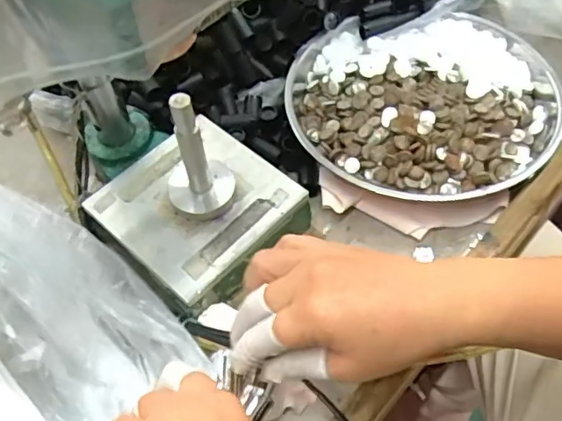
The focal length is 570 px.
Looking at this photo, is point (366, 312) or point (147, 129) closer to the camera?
point (366, 312)

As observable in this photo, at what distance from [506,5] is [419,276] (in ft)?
1.13

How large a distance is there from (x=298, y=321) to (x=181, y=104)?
0.486 ft

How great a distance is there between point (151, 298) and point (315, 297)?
0.13 m

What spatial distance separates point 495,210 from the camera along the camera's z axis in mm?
446

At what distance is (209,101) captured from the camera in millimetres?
501

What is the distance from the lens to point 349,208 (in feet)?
1.51

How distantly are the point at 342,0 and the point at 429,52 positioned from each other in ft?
0.32

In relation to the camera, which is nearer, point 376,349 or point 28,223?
point 376,349

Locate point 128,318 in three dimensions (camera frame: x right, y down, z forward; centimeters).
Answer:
(-10.0, 7.1, 37.3)

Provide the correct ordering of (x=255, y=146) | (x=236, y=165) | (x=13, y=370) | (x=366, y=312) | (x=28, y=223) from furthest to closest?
(x=255, y=146) → (x=236, y=165) → (x=28, y=223) → (x=13, y=370) → (x=366, y=312)

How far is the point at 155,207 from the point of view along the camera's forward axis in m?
0.42

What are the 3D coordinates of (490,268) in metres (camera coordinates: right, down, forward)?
(0.118, 0.033, 0.320)

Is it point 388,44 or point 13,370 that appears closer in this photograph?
point 13,370

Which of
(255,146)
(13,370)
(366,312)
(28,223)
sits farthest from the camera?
(255,146)

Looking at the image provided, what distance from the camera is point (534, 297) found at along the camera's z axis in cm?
30.3

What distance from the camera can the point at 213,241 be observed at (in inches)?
15.81

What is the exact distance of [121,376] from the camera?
374 millimetres

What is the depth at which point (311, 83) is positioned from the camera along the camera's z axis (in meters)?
0.52

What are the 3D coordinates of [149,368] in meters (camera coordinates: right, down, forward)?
(-0.091, 0.109, 0.390)

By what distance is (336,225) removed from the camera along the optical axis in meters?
0.46

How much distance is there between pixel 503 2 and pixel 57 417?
0.51 metres

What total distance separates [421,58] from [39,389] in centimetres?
40.1
